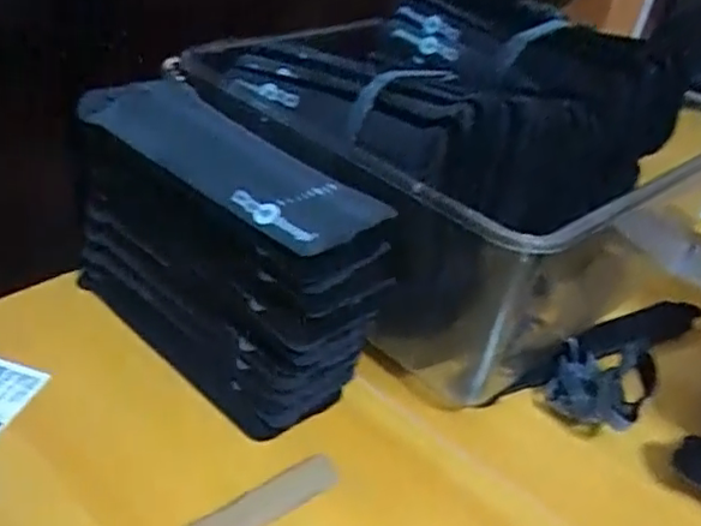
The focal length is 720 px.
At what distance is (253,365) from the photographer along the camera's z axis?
41.7 centimetres

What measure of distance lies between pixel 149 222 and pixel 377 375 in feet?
0.561

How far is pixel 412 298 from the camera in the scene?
416 mm

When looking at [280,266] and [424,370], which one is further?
[424,370]

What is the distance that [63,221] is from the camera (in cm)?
48.8

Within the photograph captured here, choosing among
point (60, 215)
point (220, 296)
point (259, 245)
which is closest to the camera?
point (259, 245)

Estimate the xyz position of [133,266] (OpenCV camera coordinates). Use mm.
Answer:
(-145, 2, 477)

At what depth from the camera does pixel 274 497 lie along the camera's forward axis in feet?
1.235

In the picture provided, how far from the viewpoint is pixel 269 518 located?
0.368 meters

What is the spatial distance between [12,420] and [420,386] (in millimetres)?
243

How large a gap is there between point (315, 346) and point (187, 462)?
0.094 m

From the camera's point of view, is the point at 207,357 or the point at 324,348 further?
the point at 207,357

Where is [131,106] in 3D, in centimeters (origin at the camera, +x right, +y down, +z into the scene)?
(-14.5, -10.4, 47.4)

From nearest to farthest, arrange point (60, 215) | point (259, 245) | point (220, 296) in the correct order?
point (259, 245)
point (220, 296)
point (60, 215)

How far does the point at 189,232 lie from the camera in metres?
0.421

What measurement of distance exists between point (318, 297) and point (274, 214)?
0.162ft

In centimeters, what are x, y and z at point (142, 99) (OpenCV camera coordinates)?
(-13.9, -10.9, 47.7)

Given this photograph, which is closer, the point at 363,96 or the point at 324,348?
the point at 324,348

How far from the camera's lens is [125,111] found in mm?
472

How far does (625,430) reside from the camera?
17.77 inches

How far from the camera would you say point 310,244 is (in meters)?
0.360

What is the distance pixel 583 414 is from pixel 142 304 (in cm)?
28.5

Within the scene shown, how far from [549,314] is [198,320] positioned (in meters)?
0.252
